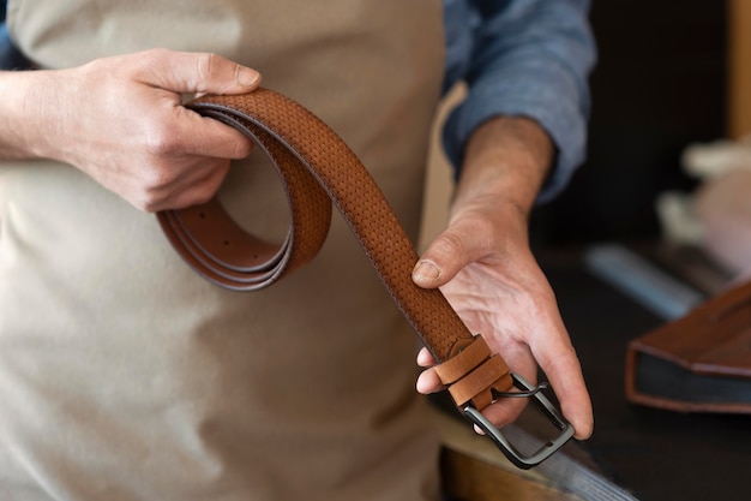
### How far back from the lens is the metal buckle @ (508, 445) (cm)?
Approx. 95.9 centimetres.

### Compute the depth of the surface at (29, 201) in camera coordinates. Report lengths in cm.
Approx. 109.1 centimetres.

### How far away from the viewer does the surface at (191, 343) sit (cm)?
Approx. 107.7 centimetres.

